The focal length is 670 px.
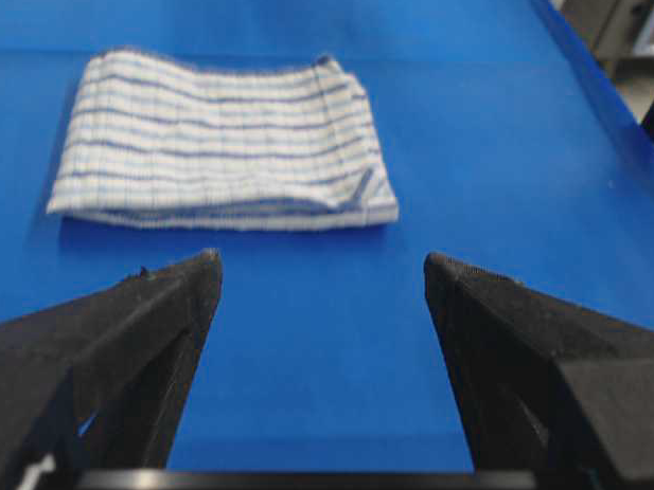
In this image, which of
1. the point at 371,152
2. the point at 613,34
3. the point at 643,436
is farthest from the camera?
the point at 613,34

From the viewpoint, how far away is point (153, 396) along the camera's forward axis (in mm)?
133

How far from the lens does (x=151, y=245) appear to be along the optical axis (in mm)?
359

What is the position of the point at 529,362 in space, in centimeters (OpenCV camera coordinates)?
(3.0, 1.7, 9.9)

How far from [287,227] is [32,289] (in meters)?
0.136

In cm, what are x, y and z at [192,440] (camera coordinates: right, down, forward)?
(-5.9, 8.5, 29.2)

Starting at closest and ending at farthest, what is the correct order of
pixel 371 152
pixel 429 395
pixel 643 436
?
pixel 643 436 → pixel 429 395 → pixel 371 152

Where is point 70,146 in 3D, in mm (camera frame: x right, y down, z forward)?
(-144, -55, 376)

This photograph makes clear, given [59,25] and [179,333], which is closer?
[179,333]

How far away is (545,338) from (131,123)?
13.40 inches

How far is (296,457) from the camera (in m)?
0.294

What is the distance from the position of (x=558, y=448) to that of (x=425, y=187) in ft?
1.100

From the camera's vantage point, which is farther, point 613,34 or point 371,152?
point 613,34

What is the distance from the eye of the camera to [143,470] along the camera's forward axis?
12.1cm

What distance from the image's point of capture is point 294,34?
511mm

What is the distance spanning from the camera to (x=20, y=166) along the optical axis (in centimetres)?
38.3

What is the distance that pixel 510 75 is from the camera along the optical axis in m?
0.514

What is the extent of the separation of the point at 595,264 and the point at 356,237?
0.465 ft

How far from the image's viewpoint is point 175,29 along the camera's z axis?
1.622 ft

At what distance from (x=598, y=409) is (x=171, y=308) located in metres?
0.077

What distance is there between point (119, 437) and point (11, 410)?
0.130 ft

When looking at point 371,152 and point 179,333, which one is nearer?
point 179,333

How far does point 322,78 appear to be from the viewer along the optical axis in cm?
45.0
